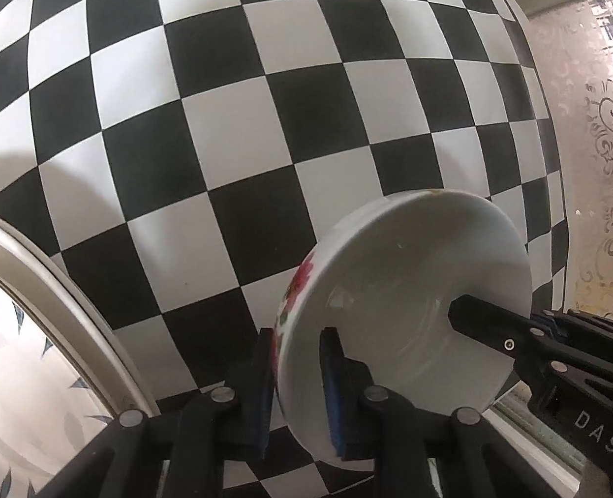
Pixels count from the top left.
i need the depth for the spot at pixel (296, 79) -> approximately 6.9 inches
The spot at pixel (341, 129) and the spot at pixel (498, 155): how much farther off is the second one? -> approximately 1.6 inches
How much distance separates the camera from the spot at pixel (263, 102)? -> approximately 6.8 inches
What is the direct line distance between the spot at pixel (341, 129) and the spot at pixel (263, 102)? -> approximately 2.1 inches
Determine the distance from the spot at pixel (296, 79) to the spot at pixel (161, 218). -> approximately 4.8 inches
